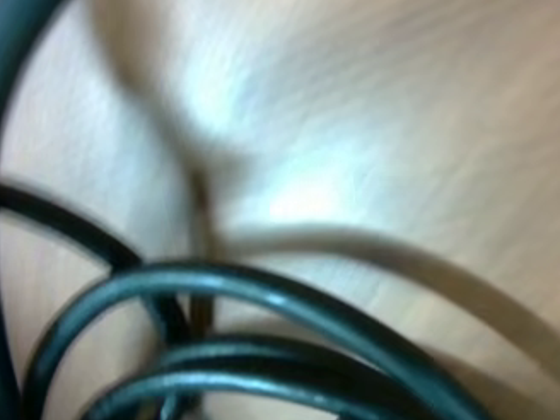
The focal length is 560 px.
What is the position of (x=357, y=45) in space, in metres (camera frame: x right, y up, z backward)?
(0.012, 0.025, -0.086)

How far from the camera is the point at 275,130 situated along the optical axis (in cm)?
9.6

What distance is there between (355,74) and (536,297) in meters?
0.04

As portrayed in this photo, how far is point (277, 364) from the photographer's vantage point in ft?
0.31

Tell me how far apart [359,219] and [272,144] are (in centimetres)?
2.0

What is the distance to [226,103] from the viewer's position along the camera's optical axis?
0.10 m

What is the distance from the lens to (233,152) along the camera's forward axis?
10.2cm

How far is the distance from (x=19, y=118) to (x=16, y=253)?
0.03m

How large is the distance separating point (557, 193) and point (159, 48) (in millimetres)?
74

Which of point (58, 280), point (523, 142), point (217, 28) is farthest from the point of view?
point (58, 280)

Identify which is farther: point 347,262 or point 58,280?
point 58,280

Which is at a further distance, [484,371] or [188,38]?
[188,38]

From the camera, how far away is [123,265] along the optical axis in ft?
0.36

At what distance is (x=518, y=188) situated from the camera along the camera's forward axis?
76 millimetres

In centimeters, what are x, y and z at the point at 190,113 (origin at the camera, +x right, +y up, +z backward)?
(-1.6, 1.7, -10.6)

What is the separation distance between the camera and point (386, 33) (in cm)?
8.3

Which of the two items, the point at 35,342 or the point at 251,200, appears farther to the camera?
the point at 35,342

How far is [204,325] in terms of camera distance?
111 mm

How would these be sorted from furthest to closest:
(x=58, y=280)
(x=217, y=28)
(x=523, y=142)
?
(x=58, y=280), (x=217, y=28), (x=523, y=142)

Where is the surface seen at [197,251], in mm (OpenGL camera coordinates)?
(-15, -8, -111)

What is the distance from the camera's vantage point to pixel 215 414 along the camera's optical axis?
0.12 metres
